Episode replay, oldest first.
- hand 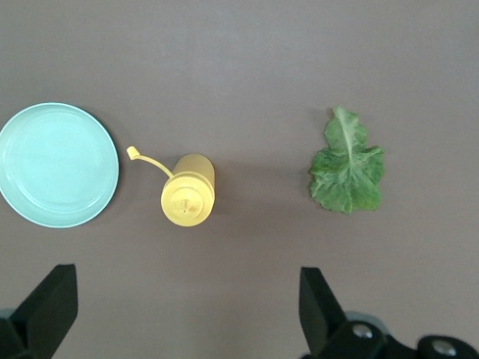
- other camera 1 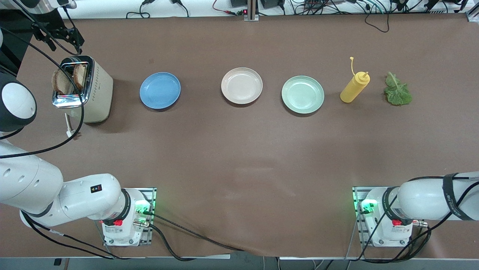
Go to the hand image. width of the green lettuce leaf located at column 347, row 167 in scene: 11 cm
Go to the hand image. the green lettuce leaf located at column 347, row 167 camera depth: 58 cm
